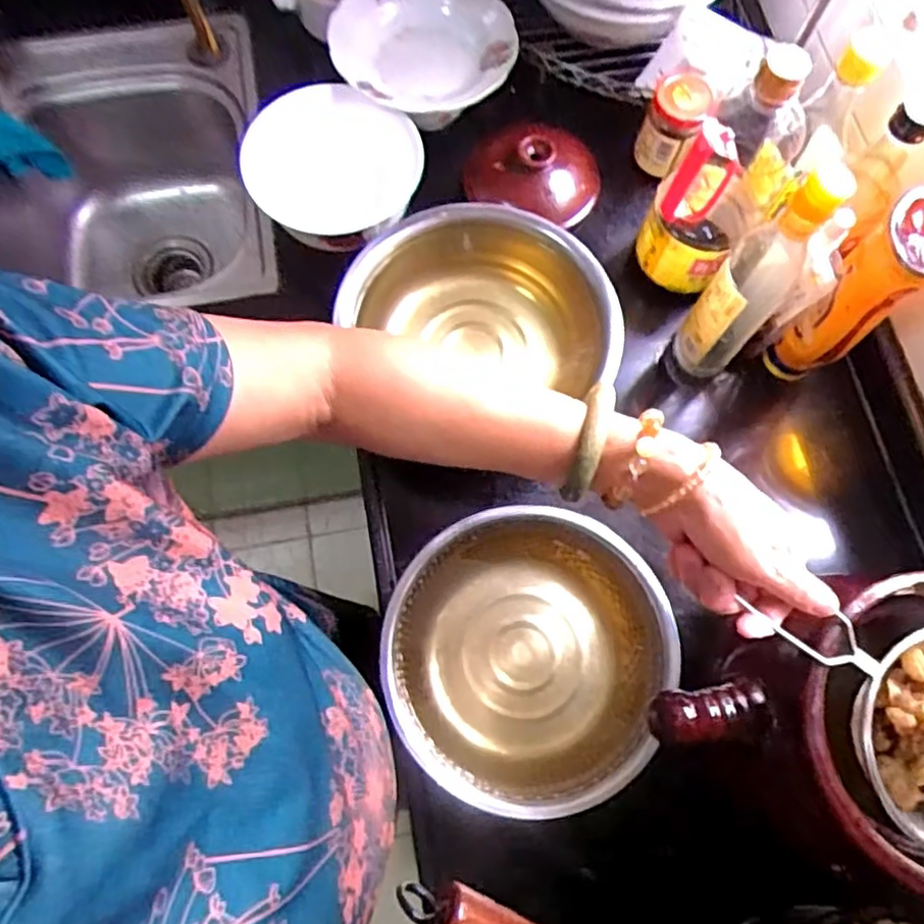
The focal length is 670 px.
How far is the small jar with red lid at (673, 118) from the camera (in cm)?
72.2
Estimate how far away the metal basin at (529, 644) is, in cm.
57.3
